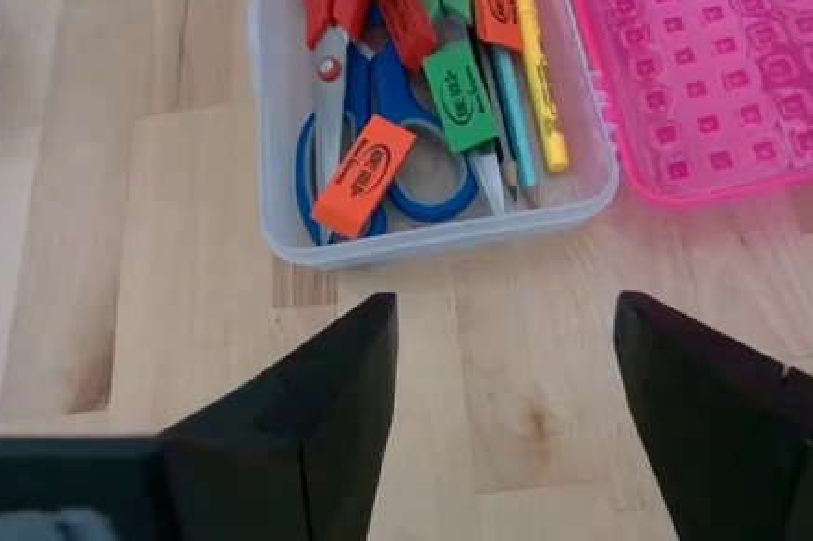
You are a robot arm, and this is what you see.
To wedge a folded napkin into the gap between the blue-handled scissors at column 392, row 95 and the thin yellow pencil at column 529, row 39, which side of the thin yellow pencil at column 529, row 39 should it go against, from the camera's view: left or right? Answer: Left.
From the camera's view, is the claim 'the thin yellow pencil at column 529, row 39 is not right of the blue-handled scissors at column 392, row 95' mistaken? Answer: Yes.
